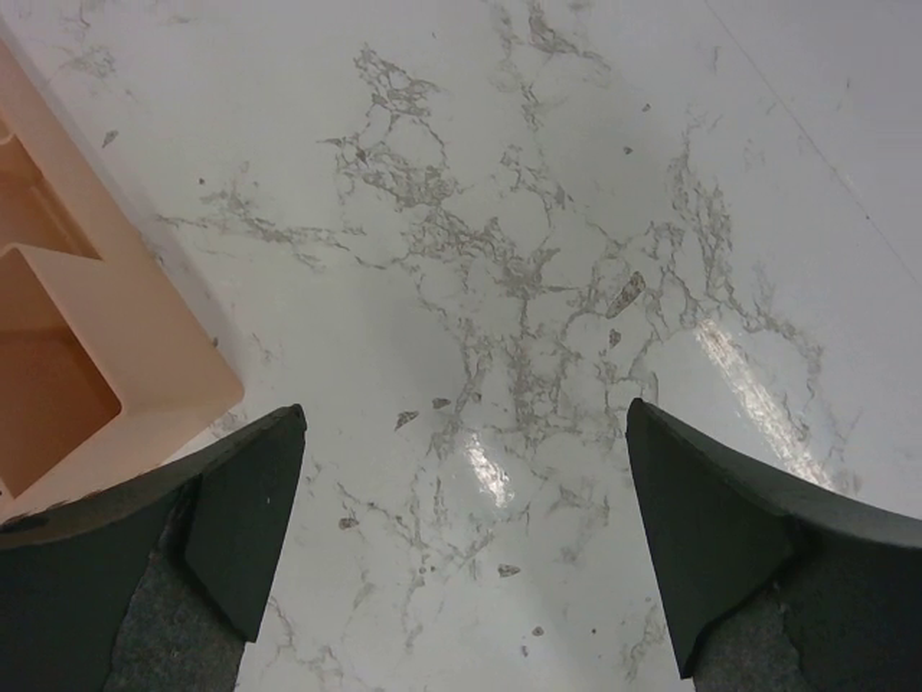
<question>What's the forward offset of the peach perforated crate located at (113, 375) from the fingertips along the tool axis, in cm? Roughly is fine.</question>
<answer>5 centimetres</answer>
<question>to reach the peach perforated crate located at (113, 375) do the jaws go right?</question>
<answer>no</answer>
